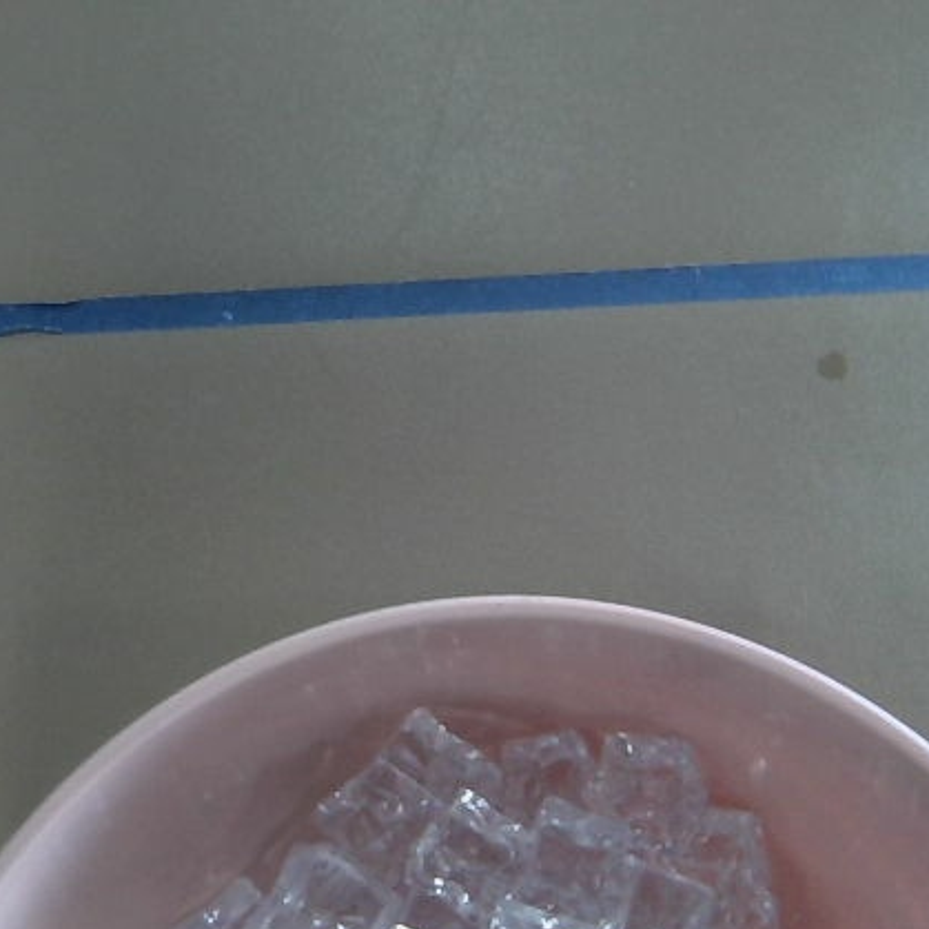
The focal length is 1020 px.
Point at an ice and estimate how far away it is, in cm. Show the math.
Position in the image: (546, 766)
Endpoints: (505, 783), (592, 767)
Size in the image = sqrt((592 - 505)**2 + (783 - 767)**2) = 88 px
True size ~ 1.9 cm
Depth = focal length * true size / size in the image = 1020 * 1.9 / 88 = 22.0 cm
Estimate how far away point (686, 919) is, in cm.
20.9
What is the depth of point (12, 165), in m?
0.294
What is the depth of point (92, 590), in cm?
27.2
